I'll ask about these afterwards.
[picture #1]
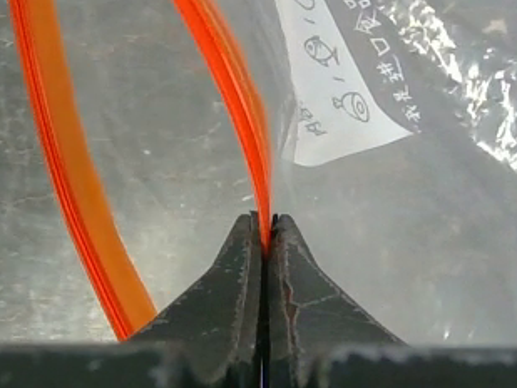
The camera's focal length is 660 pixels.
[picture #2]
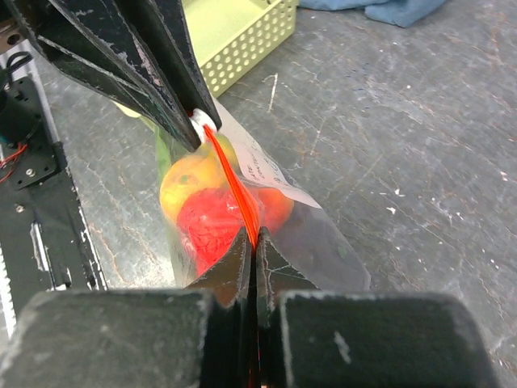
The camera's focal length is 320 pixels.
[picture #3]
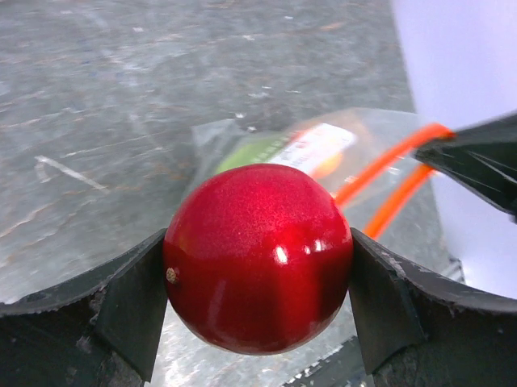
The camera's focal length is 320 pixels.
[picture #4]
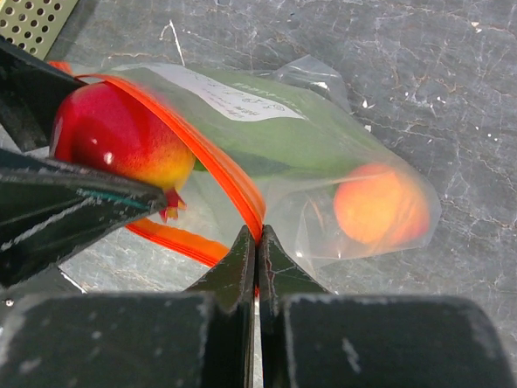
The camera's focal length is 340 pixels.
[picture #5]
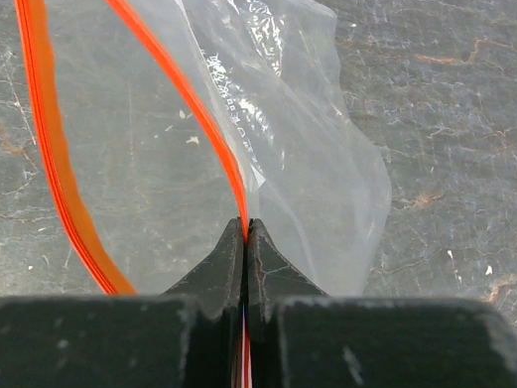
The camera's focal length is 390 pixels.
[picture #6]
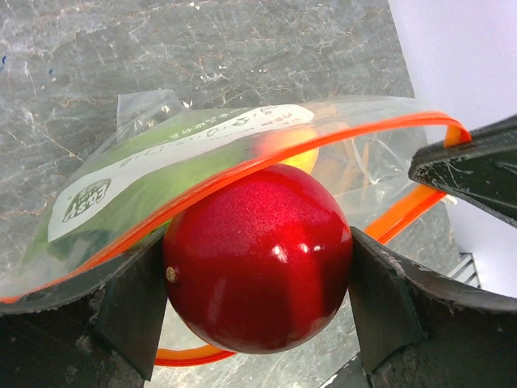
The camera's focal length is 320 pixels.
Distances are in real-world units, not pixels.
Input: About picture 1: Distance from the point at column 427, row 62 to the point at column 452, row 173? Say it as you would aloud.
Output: five centimetres
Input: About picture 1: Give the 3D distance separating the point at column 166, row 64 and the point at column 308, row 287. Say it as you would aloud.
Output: twenty-two centimetres
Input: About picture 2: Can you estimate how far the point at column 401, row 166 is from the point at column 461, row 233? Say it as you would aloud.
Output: ten centimetres
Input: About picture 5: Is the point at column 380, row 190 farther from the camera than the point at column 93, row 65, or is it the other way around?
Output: the point at column 380, row 190
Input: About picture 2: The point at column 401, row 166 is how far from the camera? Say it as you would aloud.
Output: forty centimetres
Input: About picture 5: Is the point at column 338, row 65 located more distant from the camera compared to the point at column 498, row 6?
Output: no
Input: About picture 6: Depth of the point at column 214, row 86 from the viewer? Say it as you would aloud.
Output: thirty-seven centimetres
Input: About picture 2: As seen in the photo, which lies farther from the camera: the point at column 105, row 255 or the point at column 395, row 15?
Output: the point at column 395, row 15
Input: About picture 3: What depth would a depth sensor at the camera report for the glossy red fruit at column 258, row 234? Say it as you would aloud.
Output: ten centimetres
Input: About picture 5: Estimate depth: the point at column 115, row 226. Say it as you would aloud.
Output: twenty-nine centimetres
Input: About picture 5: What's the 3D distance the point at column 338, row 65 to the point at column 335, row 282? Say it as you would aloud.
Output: twenty-two centimetres
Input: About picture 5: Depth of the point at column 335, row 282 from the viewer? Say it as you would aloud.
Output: thirty-four centimetres
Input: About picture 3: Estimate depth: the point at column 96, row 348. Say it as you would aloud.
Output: seven centimetres
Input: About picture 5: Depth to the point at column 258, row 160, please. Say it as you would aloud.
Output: thirty-five centimetres
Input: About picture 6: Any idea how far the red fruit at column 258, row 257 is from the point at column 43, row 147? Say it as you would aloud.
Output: twenty-five centimetres
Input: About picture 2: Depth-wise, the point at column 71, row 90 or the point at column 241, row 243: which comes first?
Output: the point at column 241, row 243
